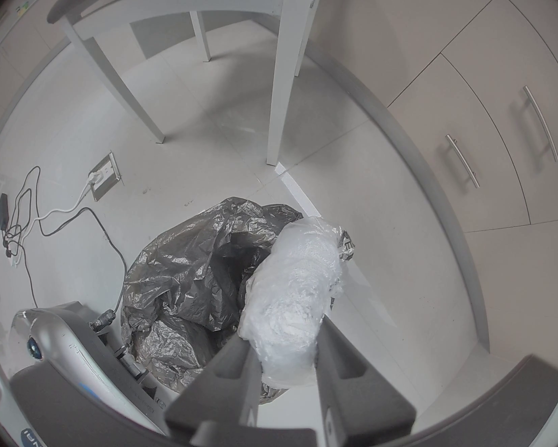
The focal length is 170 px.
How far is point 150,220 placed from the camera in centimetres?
38.9

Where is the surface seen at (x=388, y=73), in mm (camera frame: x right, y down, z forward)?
(281, -387, 313)

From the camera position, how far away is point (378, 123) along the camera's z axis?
506 mm

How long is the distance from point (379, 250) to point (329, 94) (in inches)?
21.04

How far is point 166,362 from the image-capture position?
0.477 ft

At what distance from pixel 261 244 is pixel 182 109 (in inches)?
20.66

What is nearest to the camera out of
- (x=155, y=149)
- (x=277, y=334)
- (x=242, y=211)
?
(x=277, y=334)

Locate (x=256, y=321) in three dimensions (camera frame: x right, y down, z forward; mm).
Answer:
(-9, 40, 66)

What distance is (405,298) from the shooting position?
450 mm

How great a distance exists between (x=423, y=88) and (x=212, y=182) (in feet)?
1.881

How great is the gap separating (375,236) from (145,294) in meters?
0.519

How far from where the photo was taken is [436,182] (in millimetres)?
427

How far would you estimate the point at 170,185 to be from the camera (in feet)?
1.329

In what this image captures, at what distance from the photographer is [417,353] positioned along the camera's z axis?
0.434m

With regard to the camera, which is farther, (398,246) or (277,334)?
(398,246)

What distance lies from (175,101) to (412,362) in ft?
3.935

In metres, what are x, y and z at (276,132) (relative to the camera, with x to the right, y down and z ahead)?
(-0.005, -0.171, 0.307)

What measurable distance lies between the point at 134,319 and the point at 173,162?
1.303 ft

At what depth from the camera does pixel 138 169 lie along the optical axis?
1.305 feet

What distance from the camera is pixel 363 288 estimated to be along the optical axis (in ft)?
1.434

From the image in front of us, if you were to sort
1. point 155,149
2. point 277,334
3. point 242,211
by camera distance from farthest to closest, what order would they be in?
1. point 155,149
2. point 242,211
3. point 277,334

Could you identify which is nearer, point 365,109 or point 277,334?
point 277,334
